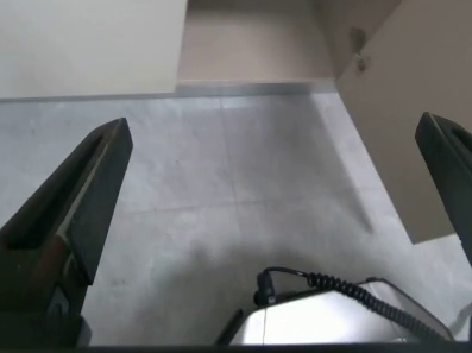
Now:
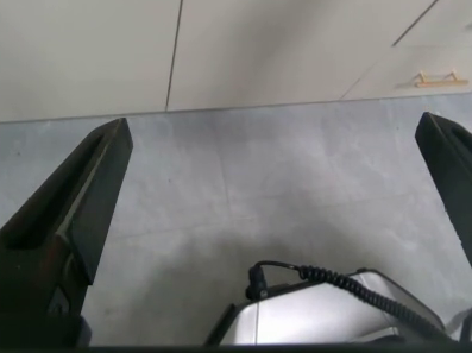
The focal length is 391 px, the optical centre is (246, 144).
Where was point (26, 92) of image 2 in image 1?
[43, 67]
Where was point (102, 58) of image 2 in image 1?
[115, 34]
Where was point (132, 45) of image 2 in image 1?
[143, 22]
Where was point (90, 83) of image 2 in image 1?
[103, 60]
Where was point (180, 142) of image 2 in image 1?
[188, 125]
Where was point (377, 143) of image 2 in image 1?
hidden
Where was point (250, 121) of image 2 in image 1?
[257, 107]
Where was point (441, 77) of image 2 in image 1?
hidden
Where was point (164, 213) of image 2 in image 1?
[171, 192]
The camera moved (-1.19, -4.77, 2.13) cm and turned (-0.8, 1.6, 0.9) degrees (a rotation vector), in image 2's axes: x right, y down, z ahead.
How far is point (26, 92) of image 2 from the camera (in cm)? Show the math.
In image 1: (43, 67)
Lens distortion: small
With the camera's turn undone = (43, 67) rotated by (0.8, -1.6, -0.9) degrees = (27, 63)
Parallax in y = 63 - 92 = -29 px
Pixels from centre = 63 - 144 = -81 px
Depth = (focal length * move down - pixels from centre * move ahead) / parallax = (391 * (-4.77) - (-81) * 2.13) / (-29) = (-1865.07 - (-172.53)) / (-29) = -1692.54 / (-29) = 58.4 cm
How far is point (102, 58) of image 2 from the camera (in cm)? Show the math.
In image 1: (115, 34)
Lens distortion: small
With the camera's turn undone = (115, 34) rotated by (0.8, -1.6, -0.9) degrees = (100, 29)
Parallax in y = 29 - 58 = -29 px
Pixels from centre = 29 - 144 = -115 px
Depth = (focal length * move down - pixels from centre * move ahead) / parallax = (391 * (-4.77) - (-115) * 2.13) / (-29) = (-1865.07 - (-244.95)) / (-29) = -1620.12 / (-29) = 55.9 cm
